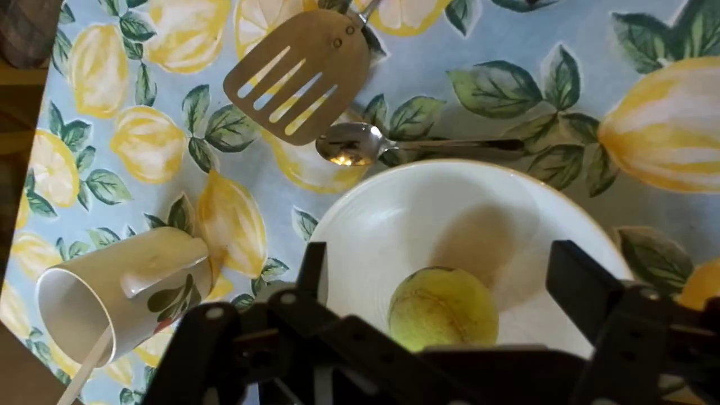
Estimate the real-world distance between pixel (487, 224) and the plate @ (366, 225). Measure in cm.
7.9 centimeters.
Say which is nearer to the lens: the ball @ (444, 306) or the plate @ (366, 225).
The ball.
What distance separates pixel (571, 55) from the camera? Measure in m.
0.226 meters.
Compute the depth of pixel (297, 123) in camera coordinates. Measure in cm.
27.3 centimeters.
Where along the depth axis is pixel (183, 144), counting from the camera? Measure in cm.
33.8 centimeters.
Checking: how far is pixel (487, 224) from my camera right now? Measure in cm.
25.8 centimeters.
